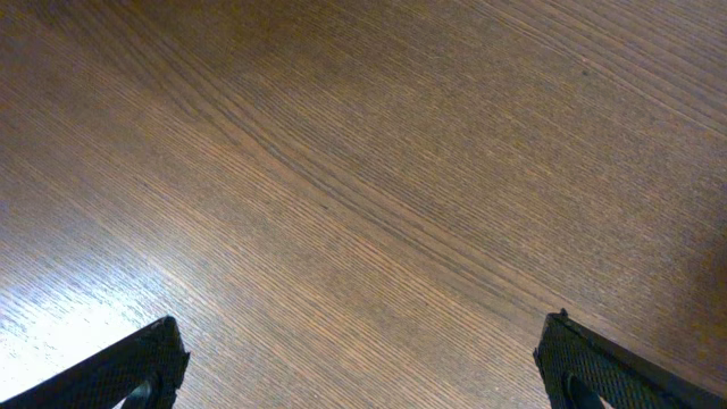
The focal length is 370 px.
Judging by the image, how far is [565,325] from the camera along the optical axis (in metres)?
0.085

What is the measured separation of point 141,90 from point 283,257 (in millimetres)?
169

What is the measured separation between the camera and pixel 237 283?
249 mm

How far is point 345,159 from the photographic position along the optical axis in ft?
0.829

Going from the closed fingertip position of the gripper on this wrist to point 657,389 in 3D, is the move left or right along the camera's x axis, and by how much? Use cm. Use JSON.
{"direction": "right", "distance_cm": 4.8}

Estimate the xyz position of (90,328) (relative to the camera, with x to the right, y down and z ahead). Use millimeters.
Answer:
(-192, 87, 256)

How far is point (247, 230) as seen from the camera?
253 millimetres

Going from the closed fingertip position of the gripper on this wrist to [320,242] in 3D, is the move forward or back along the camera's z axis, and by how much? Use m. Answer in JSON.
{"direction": "forward", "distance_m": 0.152}

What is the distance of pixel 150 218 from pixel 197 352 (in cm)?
9.9

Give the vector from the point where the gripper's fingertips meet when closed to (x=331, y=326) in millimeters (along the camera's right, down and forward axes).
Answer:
(-21, 45, 144)

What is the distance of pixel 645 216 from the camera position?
0.750 feet

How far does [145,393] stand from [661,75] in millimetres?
316

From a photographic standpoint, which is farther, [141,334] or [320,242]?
[320,242]

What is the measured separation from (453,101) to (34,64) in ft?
1.068

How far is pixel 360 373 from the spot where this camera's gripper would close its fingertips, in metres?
0.157

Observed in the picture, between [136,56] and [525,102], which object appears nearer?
[525,102]

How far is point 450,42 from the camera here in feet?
0.841

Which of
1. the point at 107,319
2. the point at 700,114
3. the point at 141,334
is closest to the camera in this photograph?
the point at 141,334

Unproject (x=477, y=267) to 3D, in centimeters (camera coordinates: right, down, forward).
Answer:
(7.2, 4.0, 23.5)

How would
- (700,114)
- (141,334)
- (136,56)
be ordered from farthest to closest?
(136,56) > (700,114) > (141,334)

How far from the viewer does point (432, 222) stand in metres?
0.241

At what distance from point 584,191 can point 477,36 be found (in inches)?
4.98

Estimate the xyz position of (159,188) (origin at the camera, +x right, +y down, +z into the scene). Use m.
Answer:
(-0.147, -0.012, 0.264)

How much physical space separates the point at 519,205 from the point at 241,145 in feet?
0.635

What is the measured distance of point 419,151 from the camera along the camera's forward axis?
248 mm

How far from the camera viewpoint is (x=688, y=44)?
0.786ft
